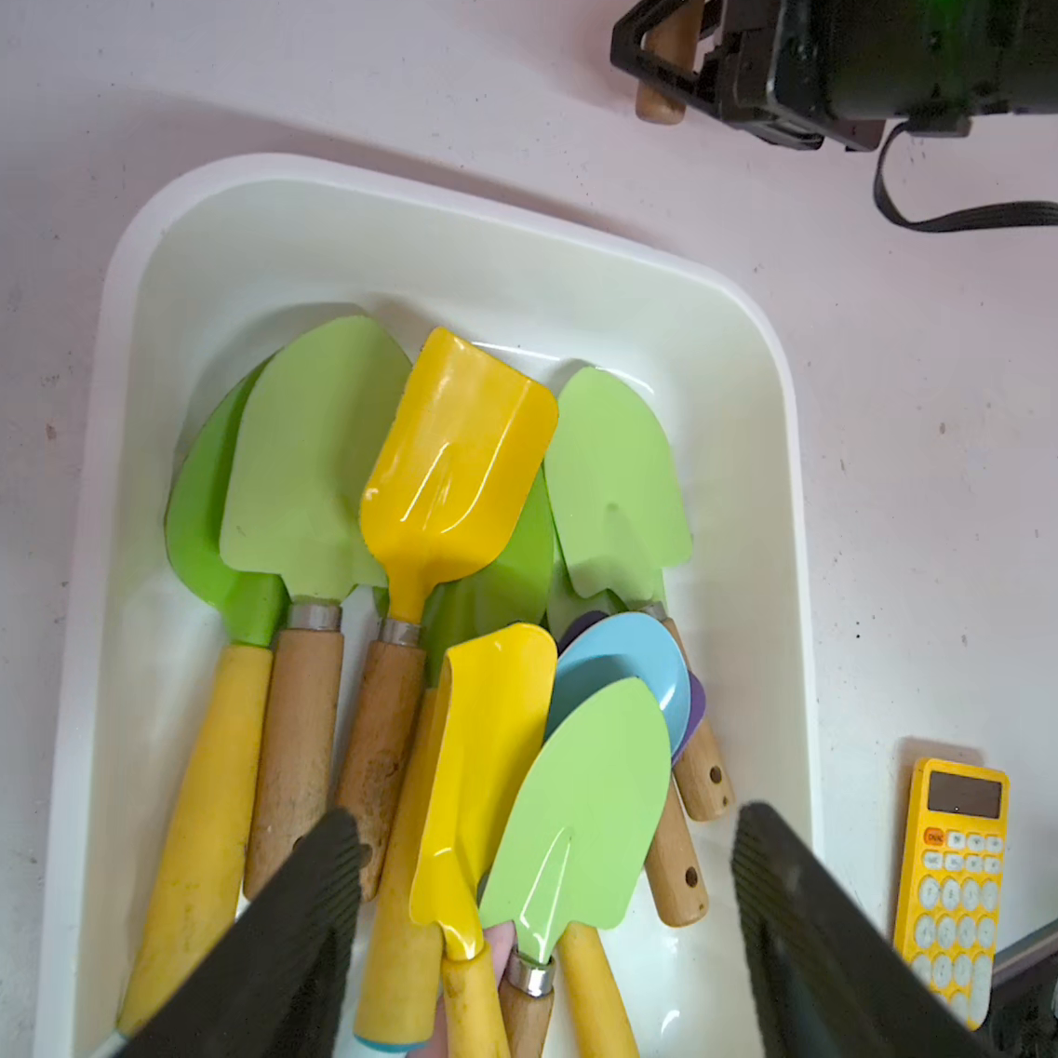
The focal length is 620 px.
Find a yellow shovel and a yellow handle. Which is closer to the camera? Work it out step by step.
Yellow shovel: pixel (497, 683), depth ~ 21.5 cm
Yellow handle: pixel (193, 904), depth ~ 17.5 cm
Depths: 17.5 < 21.5
Closer to the camera: yellow handle
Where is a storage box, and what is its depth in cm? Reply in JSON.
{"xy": [267, 237], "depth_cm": 20.0}
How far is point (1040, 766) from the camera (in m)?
0.436
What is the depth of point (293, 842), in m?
0.195
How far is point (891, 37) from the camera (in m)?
0.198
